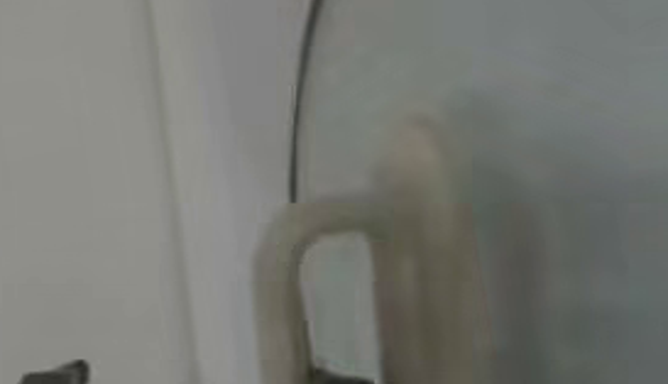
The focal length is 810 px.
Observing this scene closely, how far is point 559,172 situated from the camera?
8.37 inches

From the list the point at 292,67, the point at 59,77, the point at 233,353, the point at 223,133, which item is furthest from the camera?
the point at 59,77

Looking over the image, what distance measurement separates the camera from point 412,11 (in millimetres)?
257

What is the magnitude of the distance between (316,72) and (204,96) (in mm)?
160

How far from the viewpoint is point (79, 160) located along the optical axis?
543 millimetres

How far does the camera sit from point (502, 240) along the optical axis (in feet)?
0.85

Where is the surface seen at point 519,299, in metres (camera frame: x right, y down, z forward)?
(0.049, 0.029, 0.236)

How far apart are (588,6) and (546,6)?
0.040 feet

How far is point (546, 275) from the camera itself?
234 mm

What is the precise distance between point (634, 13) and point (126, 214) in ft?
1.40

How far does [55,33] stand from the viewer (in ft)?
1.76

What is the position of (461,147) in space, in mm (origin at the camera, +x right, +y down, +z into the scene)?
(38, -14, 269)

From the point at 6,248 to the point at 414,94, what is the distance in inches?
14.47

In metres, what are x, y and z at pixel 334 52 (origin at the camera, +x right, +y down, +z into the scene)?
(-0.001, -0.052, 0.306)

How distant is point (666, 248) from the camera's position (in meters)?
0.19

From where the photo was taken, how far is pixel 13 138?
0.53 metres

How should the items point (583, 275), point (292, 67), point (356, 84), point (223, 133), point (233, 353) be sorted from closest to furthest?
point (583, 275)
point (356, 84)
point (292, 67)
point (223, 133)
point (233, 353)

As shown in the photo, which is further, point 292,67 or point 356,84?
point 292,67

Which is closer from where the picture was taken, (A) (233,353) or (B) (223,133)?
(B) (223,133)

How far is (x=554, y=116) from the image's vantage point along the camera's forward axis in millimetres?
211

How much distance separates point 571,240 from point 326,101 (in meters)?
0.13

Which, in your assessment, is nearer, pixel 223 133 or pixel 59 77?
pixel 223 133

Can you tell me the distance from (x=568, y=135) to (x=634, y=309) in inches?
1.67
